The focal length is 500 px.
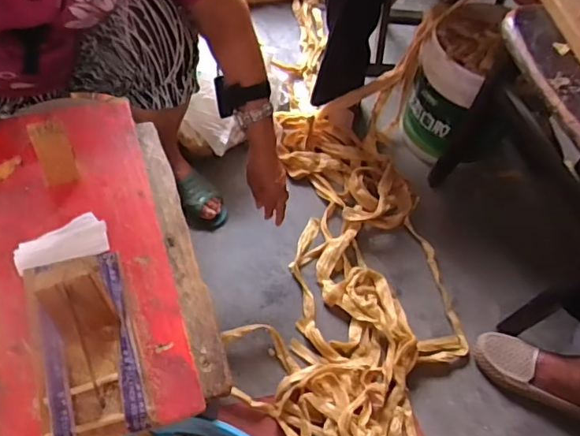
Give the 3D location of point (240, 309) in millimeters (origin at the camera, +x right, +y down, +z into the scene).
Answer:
(-94, 171, 927)

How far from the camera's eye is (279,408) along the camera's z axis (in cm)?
82.4

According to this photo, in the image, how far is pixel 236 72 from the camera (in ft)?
2.616

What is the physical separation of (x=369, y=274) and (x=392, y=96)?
0.448 metres

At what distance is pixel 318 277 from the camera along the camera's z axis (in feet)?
3.232

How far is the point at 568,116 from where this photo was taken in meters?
0.722

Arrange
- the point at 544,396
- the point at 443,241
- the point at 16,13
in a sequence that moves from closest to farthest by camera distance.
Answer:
the point at 16,13
the point at 544,396
the point at 443,241

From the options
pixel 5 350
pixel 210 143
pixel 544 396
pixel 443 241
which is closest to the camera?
pixel 5 350

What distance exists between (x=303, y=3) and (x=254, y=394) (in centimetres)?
111.3

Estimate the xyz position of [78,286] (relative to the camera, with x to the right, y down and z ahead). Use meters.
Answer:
(-0.160, 0.052, 0.363)

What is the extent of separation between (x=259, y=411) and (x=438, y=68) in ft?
2.456

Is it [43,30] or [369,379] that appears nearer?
[43,30]

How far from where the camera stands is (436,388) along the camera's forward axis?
2.927ft

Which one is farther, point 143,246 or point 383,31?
point 383,31

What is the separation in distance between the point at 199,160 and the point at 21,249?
633mm

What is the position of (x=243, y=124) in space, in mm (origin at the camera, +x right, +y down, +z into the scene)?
(-80, -153, 834)

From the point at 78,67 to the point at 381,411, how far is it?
2.491ft

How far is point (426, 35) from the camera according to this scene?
3.576 ft

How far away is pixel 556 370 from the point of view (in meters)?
0.859

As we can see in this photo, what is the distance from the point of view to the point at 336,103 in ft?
3.852

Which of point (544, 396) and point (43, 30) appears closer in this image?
point (43, 30)

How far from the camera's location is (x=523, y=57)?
797 mm

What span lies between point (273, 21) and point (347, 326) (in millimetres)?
935
